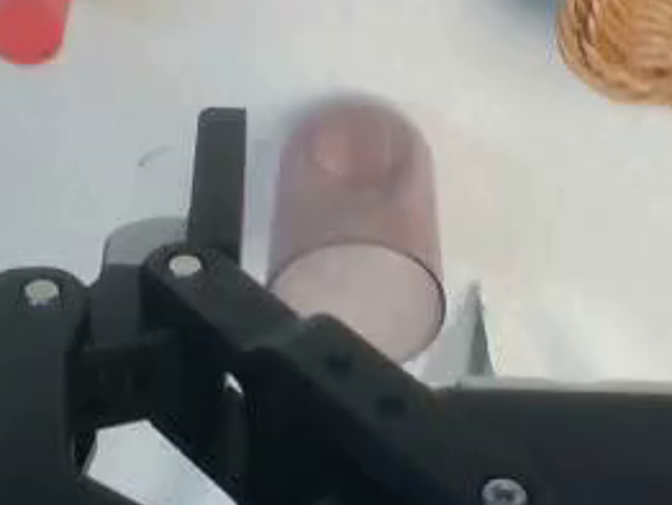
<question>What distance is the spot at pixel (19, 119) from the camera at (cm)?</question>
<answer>The spot at pixel (19, 119) sits about 65.1 cm away.</answer>
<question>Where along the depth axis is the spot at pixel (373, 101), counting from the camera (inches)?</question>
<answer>It's 25.2 in away.</answer>
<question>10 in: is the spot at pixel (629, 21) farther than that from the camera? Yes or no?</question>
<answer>yes</answer>
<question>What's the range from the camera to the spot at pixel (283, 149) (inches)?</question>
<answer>25.5 in or so.</answer>
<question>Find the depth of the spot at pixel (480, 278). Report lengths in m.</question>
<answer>0.706 m, roughly.</answer>
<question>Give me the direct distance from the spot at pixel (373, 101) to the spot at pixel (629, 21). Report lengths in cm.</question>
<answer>12.4 cm</answer>
